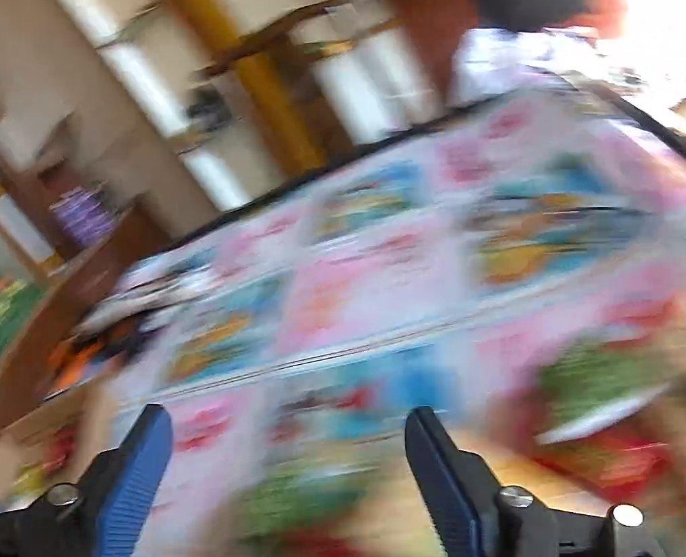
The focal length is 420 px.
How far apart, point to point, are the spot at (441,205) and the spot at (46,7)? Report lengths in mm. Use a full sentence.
Taking depth into account, the spot at (441,205) and the spot at (46,7) are 1791 millimetres apart.
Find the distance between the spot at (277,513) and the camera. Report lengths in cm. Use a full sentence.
The camera is separated from the spot at (277,513) by 20.3 centimetres.
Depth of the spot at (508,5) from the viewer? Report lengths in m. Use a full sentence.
In this image, the depth of the spot at (508,5) is roughly 1.194 metres.
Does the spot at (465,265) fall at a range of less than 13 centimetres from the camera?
No.
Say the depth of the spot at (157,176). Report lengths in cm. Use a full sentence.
The spot at (157,176) lies at roughly 162.8 centimetres from the camera.
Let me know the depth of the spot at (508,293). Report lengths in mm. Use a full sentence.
The estimated depth of the spot at (508,293) from the camera is 251 millimetres.
